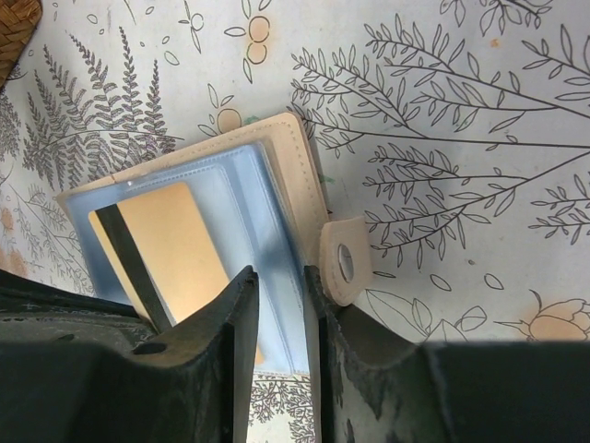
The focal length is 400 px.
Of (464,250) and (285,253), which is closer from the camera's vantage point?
(464,250)

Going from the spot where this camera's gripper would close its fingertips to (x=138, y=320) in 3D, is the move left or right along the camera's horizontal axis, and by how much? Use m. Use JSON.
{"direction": "left", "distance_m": 0.067}

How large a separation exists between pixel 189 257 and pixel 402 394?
0.14 meters

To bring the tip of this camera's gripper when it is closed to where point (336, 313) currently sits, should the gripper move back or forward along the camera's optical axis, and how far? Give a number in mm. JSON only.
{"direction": "back", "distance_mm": 52}

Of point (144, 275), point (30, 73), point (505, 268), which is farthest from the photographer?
point (30, 73)

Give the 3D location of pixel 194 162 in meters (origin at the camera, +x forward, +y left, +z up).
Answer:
(0.160, 0.041, 0.024)

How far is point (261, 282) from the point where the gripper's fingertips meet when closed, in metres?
0.01

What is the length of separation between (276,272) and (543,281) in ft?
0.29

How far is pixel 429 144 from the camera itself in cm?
12.2

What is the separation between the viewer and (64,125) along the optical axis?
22.9 centimetres

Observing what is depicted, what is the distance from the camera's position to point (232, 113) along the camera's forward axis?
15.9 cm

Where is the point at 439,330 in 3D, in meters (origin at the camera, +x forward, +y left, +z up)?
(0.133, -0.048, -0.036)

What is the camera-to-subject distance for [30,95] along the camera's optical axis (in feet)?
0.79

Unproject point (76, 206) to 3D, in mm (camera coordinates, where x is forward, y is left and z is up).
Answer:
(208, 117, 8)

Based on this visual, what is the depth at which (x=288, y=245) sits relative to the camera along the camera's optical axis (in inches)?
5.90

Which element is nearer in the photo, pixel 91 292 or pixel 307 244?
pixel 307 244

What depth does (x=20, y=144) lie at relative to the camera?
10.35 inches

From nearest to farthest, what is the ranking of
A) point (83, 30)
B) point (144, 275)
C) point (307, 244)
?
point (307, 244), point (144, 275), point (83, 30)

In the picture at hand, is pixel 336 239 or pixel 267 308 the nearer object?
pixel 336 239

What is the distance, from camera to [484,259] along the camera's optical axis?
4.74 inches

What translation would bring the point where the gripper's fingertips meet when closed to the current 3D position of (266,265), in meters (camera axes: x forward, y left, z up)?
(0.006, 0.006, 0.003)

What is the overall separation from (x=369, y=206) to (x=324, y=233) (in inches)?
0.81

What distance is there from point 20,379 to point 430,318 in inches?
4.90

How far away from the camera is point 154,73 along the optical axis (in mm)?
178

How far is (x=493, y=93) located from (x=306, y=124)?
0.06m

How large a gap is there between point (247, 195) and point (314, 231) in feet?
0.10

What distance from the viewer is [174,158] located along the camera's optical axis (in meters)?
0.18
